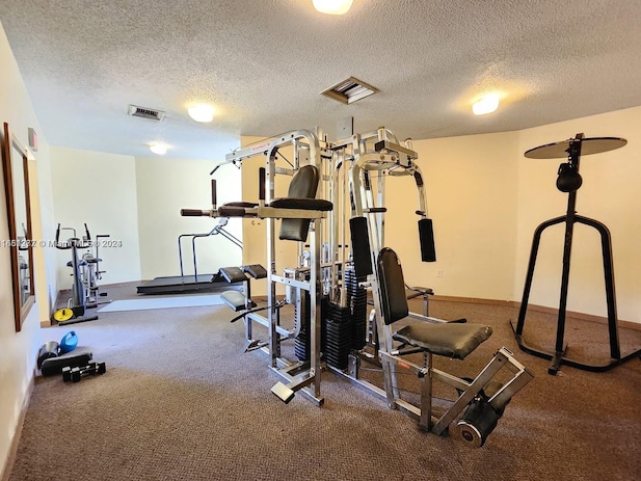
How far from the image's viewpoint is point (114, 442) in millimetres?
1629

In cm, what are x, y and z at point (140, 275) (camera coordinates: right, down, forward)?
(-352, 70, 576)

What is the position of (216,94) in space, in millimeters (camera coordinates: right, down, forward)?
(-971, -1369, 2770)

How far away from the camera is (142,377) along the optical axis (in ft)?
7.58

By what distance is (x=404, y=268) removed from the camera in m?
4.68

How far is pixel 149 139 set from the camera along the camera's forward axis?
436 centimetres

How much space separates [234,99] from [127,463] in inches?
114

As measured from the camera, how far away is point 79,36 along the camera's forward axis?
1.91m

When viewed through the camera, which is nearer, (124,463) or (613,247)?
(124,463)

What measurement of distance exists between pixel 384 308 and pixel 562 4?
1.96 metres

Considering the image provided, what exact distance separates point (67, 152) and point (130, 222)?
1.45m

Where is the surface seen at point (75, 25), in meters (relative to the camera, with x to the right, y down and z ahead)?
(-1.49, -1.31, 1.81)

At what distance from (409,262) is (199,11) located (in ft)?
12.9

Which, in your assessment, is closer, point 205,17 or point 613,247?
point 205,17

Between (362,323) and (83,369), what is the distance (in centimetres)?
223

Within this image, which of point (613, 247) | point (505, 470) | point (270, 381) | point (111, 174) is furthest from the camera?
point (111, 174)

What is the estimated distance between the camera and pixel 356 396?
205 centimetres

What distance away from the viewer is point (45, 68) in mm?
2288

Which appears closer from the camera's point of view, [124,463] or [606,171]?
[124,463]

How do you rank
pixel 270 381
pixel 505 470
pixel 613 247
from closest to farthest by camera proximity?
pixel 505 470 < pixel 270 381 < pixel 613 247

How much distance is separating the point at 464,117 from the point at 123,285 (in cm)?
617

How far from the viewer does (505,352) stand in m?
1.48

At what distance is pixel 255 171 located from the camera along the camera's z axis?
4.35 metres
